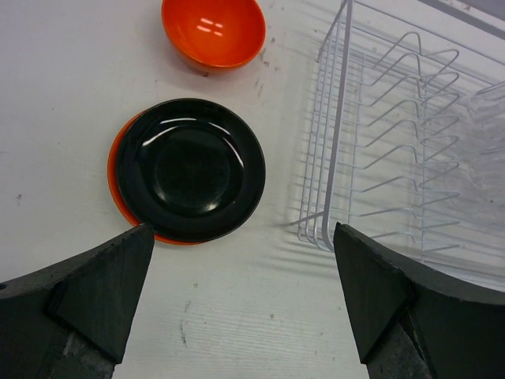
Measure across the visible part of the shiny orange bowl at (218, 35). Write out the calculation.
Physical size ~ 10.6 cm
Opposite edges: (167, 35), (265, 35)
Apparent size = 265 - 167 = 98 px
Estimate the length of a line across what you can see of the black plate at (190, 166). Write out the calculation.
Physical size ~ 14.8 cm
Opposite edges: (131, 126), (250, 213)
Apparent size = sqrt((250 - 131)**2 + (213 - 126)**2) = 147 px
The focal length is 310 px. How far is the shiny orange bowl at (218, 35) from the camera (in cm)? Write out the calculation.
Distance = focal length * physical size / apparent size = 310 * 10.6 / 98 = 33.5 cm
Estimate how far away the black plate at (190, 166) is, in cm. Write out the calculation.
Distance = focal length * physical size / apparent size = 310 * 14.8 / 147 = 31.2 cm
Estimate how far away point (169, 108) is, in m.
0.32
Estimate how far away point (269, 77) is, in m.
0.40
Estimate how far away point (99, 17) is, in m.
0.35
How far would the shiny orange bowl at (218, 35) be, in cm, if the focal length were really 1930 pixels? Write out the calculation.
Distance = focal length * physical size / apparent size = 1930 * 10.6 / 98 = 208.8 cm
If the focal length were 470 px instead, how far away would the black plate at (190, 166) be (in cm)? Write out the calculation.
Distance = focal length * physical size / apparent size = 470 * 14.8 / 147 = 47.3 cm
